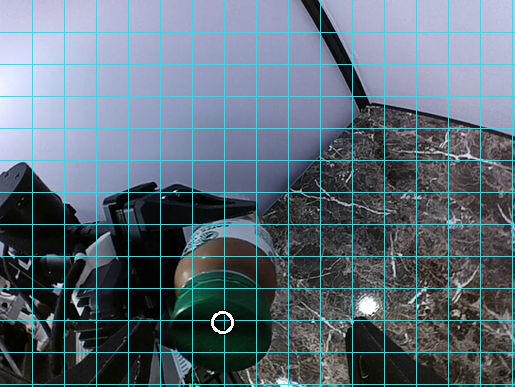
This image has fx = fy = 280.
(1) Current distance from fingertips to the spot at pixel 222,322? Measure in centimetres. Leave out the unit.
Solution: 1.1
